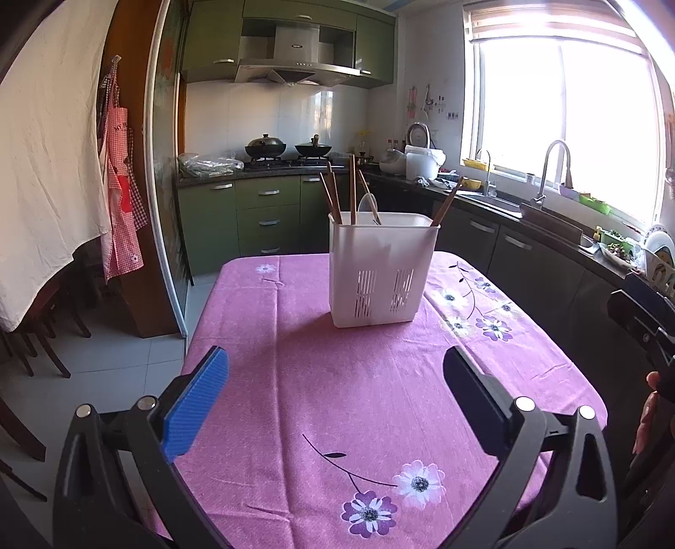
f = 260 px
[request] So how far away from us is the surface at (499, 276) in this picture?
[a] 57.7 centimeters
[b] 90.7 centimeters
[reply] [b]
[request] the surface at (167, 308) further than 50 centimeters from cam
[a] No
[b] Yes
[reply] [b]
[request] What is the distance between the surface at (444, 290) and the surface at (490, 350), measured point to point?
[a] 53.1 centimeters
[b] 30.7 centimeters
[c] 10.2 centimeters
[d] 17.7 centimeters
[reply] [d]
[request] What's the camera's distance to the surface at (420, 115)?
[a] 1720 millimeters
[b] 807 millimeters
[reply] [a]
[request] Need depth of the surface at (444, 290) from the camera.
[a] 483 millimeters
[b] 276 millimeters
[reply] [a]
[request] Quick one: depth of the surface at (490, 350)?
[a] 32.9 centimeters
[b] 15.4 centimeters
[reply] [a]
